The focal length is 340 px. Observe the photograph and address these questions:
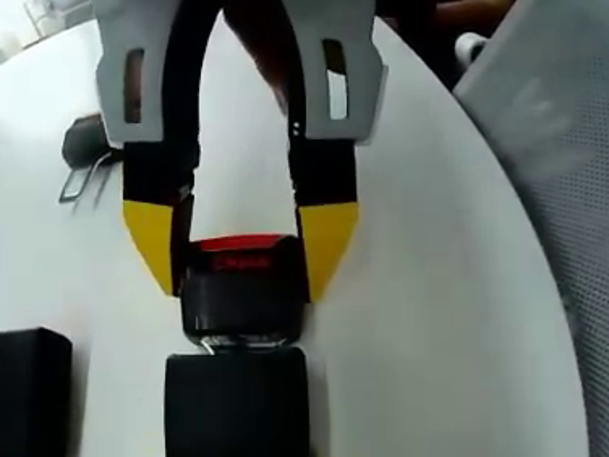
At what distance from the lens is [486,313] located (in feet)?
0.482

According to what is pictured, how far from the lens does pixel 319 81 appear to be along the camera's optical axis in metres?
0.107

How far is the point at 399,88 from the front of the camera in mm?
254

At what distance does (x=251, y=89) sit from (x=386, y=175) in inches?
4.82

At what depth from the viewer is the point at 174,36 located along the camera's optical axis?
9.9 centimetres

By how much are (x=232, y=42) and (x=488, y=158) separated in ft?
0.817

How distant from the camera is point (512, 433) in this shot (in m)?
0.114

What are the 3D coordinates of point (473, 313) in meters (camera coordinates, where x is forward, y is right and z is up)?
(0.147, 0.083, -0.036)

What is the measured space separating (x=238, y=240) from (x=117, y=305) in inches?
2.67

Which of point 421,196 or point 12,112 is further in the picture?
point 12,112

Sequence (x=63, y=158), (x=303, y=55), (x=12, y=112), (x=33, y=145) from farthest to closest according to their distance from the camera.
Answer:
1. (x=12, y=112)
2. (x=33, y=145)
3. (x=63, y=158)
4. (x=303, y=55)

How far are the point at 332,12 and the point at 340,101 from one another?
32mm

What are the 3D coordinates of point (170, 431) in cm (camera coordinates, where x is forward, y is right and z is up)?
(8.6, -4.0, -6.2)

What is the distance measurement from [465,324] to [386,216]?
67 mm

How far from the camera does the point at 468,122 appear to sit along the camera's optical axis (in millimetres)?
236

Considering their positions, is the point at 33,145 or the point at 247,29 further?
the point at 33,145

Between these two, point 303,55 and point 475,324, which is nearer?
point 303,55

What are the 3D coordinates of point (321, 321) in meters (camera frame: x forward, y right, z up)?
(0.141, 0.008, -0.039)

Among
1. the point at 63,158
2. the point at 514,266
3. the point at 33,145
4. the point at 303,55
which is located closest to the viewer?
the point at 303,55

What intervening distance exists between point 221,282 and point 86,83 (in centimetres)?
29.4

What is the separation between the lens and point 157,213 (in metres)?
0.120

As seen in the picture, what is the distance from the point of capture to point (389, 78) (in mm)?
262

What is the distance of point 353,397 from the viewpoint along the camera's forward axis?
12.3 cm
